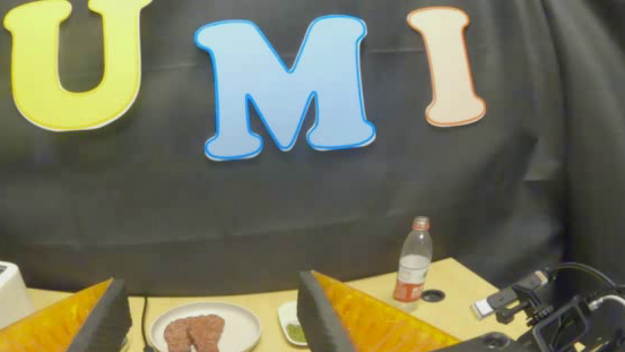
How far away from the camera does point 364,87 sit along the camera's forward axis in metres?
0.81

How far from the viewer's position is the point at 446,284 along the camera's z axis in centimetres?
81.8

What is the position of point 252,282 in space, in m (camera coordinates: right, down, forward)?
(-0.126, 0.288, 0.818)

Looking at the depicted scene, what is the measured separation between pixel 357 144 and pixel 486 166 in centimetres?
42.8

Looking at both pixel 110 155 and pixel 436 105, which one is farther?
pixel 436 105

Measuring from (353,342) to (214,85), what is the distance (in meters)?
0.70

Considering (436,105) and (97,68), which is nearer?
(97,68)

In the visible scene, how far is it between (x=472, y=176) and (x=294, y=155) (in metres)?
0.53

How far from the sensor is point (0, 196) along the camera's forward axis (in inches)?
23.65

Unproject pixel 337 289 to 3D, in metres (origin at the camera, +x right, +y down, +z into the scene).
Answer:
(0.013, 0.054, 0.147)

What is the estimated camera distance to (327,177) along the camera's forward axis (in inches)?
32.05

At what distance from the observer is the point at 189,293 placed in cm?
78.3

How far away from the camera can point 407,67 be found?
83.9cm

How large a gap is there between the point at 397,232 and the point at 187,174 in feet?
1.77

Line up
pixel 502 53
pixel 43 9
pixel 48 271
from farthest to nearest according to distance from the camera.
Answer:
1. pixel 502 53
2. pixel 48 271
3. pixel 43 9

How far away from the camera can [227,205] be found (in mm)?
762

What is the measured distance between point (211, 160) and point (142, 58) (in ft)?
0.95

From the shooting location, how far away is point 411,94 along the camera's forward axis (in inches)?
33.47

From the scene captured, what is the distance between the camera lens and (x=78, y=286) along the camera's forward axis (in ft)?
2.33

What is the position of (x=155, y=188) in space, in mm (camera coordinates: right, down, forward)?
(-327, 36, 710)

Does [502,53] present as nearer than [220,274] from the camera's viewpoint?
No

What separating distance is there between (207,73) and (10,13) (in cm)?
51.3

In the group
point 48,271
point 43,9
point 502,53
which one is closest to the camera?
point 43,9
